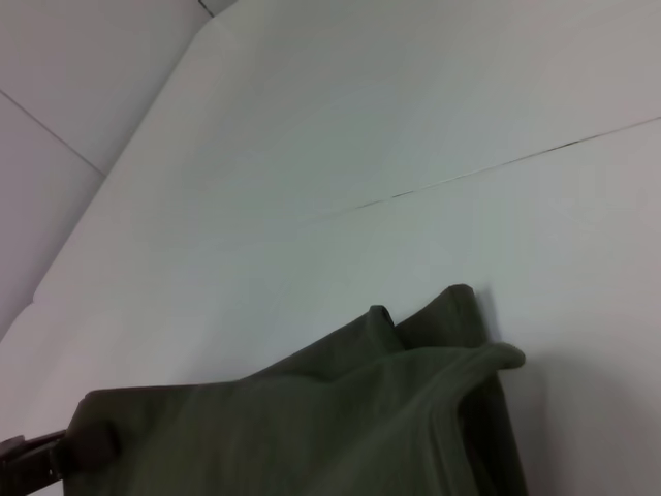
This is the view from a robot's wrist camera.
Prompt: What distance is the spot at pixel (580, 481) from the camera at (inches)? Leave out the unit.
Response: 9.3

Prompt: From the camera's point of view, which is nearer: the spot at pixel (285, 280) or the spot at pixel (90, 381)?
Response: spot at pixel (285, 280)

Prompt: Any idea how far the spot at pixel (518, 135) is from the spot at pixel (90, 381) (inches)? Leave out the unit.
Response: 16.4

Prompt: Tell me the distance from the camera to the spot at pixel (164, 301). Report lengths in inches. Leave out the unit.
Response: 22.1

Prompt: From the camera, how far is the spot at pixel (518, 135) (inches)? Leave out the unit.
Response: 15.2

Prompt: please estimate depth for the spot at pixel (206, 404)
Report lengths in inches. Leave out the unit.
Response: 15.8

